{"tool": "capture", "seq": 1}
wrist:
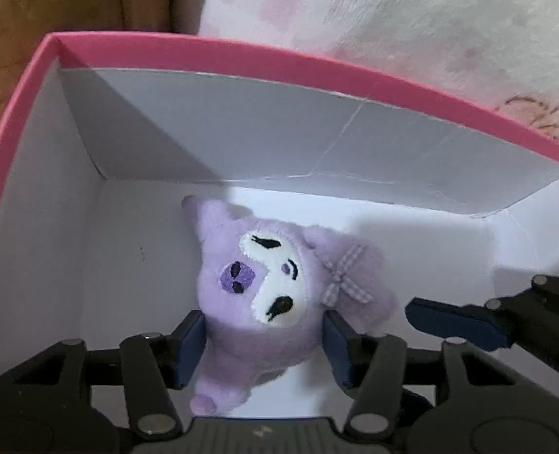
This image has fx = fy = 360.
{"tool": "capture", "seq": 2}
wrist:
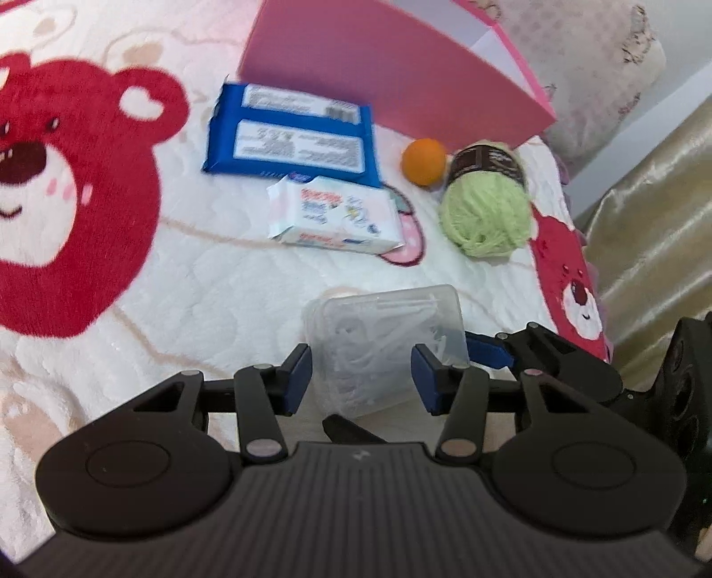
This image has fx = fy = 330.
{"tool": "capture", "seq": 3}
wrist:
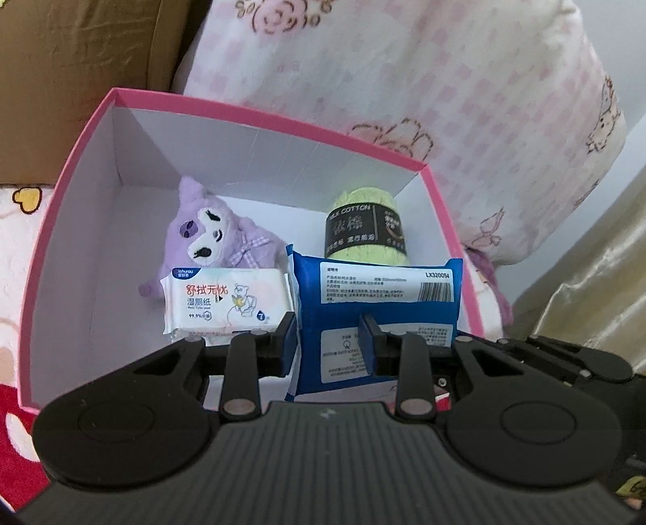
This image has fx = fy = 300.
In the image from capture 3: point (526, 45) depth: 18 cm
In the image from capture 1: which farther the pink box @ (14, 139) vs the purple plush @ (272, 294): the purple plush
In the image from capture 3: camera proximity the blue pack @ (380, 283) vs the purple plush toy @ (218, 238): the blue pack
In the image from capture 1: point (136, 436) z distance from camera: 6 cm
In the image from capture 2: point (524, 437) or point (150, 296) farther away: point (150, 296)
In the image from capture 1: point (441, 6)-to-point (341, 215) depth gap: 11 cm
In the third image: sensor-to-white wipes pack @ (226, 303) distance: 18 cm
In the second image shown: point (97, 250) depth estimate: 13 cm
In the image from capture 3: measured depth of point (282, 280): 21 cm
